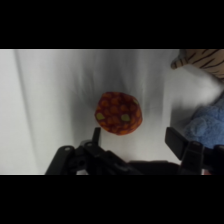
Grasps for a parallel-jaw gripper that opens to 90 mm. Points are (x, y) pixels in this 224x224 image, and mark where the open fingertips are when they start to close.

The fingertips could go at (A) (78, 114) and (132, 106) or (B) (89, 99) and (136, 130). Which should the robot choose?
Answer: B

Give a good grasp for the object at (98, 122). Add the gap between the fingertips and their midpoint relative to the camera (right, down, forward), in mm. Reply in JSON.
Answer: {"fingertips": [[95, 128], [140, 94]], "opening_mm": 86, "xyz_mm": [8, -2, 185]}

